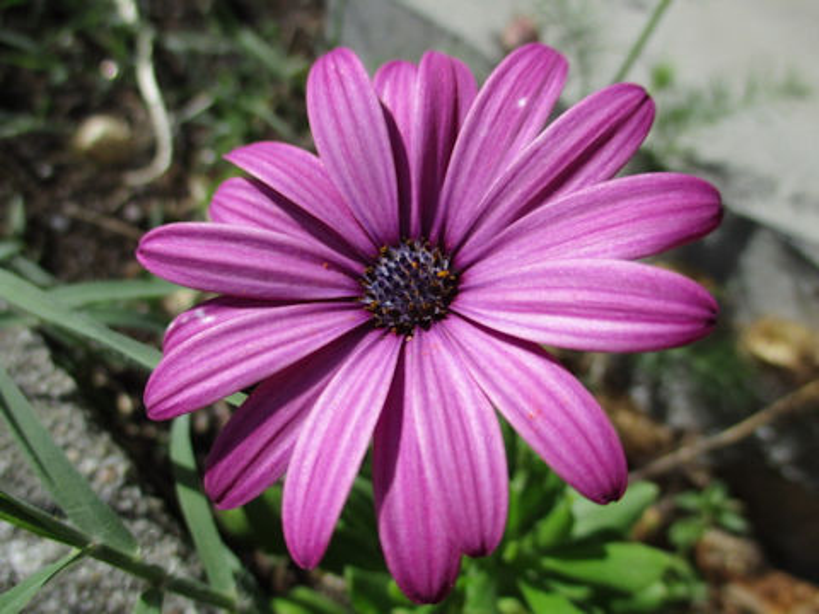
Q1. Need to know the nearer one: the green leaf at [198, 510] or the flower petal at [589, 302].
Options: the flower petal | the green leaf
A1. the flower petal

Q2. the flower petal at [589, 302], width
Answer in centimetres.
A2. 0.8 cm

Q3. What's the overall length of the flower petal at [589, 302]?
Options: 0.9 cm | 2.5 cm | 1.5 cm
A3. 2.5 cm

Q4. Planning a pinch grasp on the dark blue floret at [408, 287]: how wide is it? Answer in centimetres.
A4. 1.1 cm

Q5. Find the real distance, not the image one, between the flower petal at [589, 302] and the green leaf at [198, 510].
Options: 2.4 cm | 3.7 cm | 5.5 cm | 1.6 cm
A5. 5.5 cm

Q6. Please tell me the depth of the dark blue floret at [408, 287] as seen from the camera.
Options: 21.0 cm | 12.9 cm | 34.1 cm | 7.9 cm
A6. 12.9 cm

